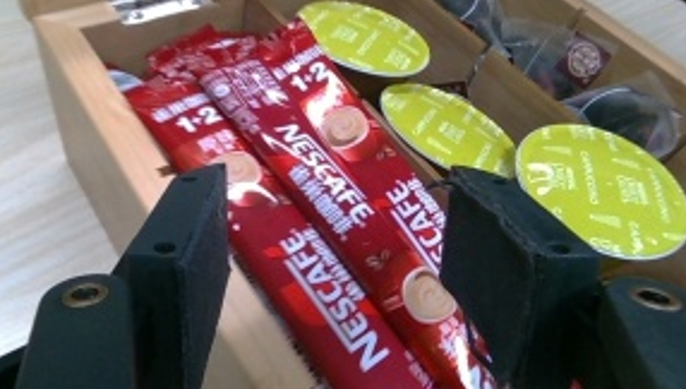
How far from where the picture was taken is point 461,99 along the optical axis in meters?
0.21

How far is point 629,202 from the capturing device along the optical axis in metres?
0.17

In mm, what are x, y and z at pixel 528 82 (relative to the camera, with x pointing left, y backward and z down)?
(-70, -205, -43)

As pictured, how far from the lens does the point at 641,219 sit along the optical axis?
0.16 metres

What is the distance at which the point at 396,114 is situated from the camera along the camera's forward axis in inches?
6.90

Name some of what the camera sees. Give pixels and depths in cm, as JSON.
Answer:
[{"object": "yellow-green capsules", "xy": [605, 188], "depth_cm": 16.7}, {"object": "red coffee sticks", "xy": [327, 219], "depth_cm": 14.1}]

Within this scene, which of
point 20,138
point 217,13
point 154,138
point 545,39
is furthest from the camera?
point 545,39

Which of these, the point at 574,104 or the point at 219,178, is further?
the point at 574,104

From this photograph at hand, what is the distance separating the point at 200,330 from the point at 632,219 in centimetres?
13.6

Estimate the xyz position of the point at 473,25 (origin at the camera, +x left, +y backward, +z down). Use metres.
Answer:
(-0.058, -0.238, -0.076)

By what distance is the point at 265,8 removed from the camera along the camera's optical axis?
0.645ft

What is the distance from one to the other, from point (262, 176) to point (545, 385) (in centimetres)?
9.1

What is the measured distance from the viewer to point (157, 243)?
0.07m

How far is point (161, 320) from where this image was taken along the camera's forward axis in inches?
2.86

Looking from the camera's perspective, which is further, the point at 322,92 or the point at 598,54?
the point at 598,54

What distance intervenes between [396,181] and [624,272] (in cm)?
9.6

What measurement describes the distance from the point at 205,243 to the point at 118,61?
129mm

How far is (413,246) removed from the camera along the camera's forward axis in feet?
0.50
